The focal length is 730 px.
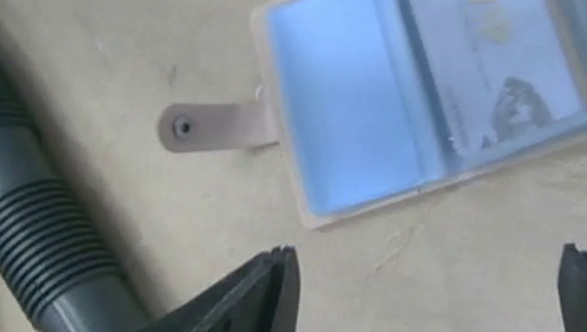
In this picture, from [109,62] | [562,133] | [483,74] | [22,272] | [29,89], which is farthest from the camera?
[29,89]

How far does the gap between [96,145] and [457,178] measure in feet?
0.665

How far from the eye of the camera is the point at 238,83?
14.00 inches

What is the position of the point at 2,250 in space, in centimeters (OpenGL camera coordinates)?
(-13.2, -3.8, -37.7)

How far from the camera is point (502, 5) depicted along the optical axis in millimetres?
283

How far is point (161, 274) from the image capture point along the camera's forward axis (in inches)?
14.95

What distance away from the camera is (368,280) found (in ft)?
1.039

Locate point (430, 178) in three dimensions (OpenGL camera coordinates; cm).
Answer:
(5.6, -0.5, -29.2)

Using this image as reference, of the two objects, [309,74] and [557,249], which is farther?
[309,74]

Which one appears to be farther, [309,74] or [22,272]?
[22,272]

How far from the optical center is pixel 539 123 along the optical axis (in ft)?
0.888

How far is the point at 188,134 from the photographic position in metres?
0.357

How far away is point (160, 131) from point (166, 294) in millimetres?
80

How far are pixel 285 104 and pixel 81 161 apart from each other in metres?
0.137

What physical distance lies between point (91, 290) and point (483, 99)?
7.90 inches

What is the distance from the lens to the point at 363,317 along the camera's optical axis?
1.043 feet

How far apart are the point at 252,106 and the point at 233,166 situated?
31 mm

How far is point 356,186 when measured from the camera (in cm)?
30.2

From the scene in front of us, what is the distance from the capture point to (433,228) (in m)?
0.300

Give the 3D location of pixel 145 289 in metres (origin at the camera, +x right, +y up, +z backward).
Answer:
(-0.070, -0.060, -0.386)

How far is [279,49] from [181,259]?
0.115 meters

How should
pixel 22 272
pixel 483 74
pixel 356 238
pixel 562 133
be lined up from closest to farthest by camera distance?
1. pixel 562 133
2. pixel 483 74
3. pixel 356 238
4. pixel 22 272

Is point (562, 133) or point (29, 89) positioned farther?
point (29, 89)
